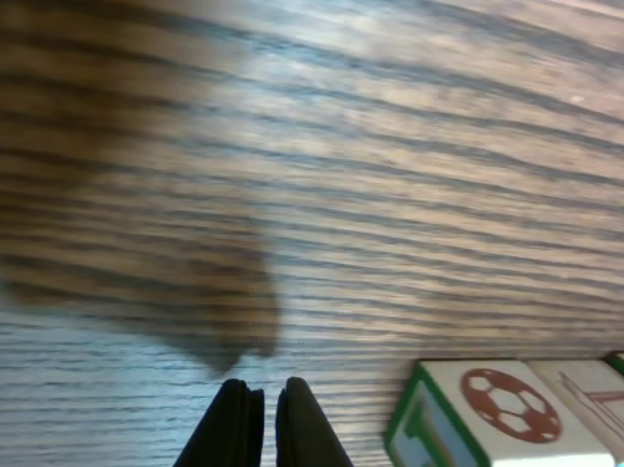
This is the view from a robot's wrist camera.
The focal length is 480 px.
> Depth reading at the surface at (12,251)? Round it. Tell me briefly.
About 7 cm from the camera.
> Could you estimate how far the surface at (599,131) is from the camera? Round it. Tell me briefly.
10 cm, roughly.
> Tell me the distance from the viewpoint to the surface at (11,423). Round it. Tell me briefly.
9 cm from the camera.
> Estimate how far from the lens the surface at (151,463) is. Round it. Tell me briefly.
Roughly 11 cm.
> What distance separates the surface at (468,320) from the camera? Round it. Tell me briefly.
Depth: 12 cm.
